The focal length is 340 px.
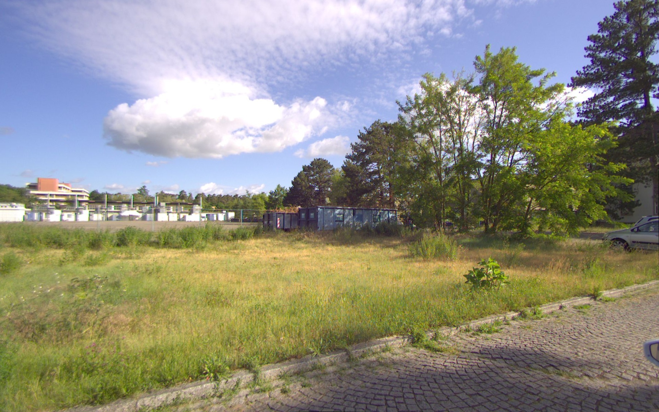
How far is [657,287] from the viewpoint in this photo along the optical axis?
766 centimetres

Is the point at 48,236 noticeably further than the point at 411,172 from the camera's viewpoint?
No

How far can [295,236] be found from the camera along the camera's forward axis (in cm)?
1676

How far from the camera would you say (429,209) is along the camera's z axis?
2267 cm

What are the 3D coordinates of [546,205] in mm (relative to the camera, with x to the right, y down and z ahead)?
(9517, -112, 14960)

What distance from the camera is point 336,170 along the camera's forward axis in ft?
249

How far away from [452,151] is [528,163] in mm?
4771

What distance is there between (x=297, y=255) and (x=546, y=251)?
375 inches

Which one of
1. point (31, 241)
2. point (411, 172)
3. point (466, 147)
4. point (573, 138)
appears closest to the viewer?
point (31, 241)

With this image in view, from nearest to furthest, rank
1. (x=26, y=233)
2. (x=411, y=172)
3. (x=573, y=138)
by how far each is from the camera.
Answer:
1. (x=26, y=233)
2. (x=573, y=138)
3. (x=411, y=172)

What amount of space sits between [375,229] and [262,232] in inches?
273

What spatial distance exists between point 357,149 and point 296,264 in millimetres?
53655

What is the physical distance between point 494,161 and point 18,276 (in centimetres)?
1799

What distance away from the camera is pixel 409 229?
20098 mm

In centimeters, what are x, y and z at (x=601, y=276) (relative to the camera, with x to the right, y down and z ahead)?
(632, 154, 793)

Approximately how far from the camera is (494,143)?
16.7 metres

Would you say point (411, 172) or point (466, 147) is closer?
point (411, 172)

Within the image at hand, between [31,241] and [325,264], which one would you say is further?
[31,241]

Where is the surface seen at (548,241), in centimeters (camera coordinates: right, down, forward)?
(965, 140, 1504)

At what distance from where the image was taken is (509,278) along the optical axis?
23.1ft

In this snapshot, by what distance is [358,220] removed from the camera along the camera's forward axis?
22.1 m

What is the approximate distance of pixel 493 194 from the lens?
17202 mm

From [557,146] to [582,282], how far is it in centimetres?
1145
